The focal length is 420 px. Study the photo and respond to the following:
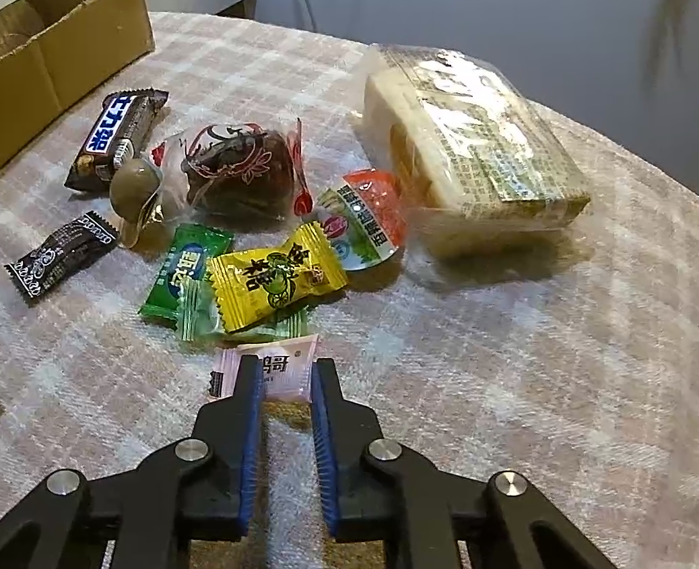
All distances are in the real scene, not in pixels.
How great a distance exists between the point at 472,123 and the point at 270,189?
3.64 inches

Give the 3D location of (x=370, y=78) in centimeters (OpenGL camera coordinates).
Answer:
(1.3, 10.0, -18.6)

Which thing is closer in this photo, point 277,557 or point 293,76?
point 277,557

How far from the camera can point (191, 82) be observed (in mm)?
227

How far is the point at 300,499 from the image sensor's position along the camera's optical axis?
114 millimetres

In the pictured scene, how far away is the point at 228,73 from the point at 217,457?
235 millimetres

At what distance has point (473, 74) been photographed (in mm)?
189

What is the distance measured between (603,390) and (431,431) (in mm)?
76

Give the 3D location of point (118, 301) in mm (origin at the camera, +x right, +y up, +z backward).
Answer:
(-89, -7, -143)

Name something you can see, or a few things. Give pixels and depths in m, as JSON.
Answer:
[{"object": "wrapped bread loaf", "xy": [468, 155], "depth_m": 0.157}, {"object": "dark pastry bag", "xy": [235, 170], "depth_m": 0.149}, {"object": "green packet", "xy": [184, 270], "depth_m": 0.148}, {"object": "pink candy packet", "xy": [279, 371], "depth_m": 0.130}, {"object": "yellow packet", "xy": [275, 274], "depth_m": 0.142}]

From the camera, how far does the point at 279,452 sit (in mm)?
121

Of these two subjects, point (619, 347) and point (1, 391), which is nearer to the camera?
point (1, 391)

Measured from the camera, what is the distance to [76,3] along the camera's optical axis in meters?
0.241

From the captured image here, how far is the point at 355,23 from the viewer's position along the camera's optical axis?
24.48 inches

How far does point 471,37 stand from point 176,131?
554mm

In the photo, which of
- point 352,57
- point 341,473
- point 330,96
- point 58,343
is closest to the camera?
point 341,473

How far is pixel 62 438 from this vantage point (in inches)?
4.36

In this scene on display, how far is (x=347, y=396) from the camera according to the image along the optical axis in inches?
5.32
